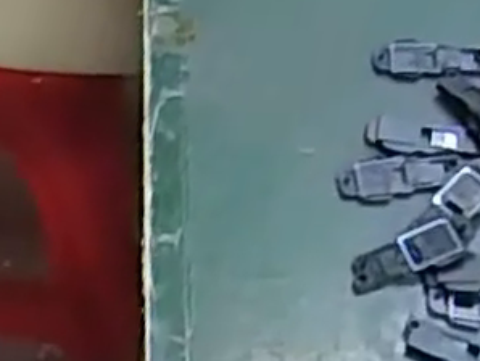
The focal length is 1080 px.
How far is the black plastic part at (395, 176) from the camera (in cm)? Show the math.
Edges: (335, 183), (450, 172)
True span: about 3.9 cm
Span in the image = sqrt((450 - 335)^2 + (183 - 172)^2) = 116 px
Distance = focal length * true span / span in the image = 1080 * 3.9 / 116 = 36.3 cm
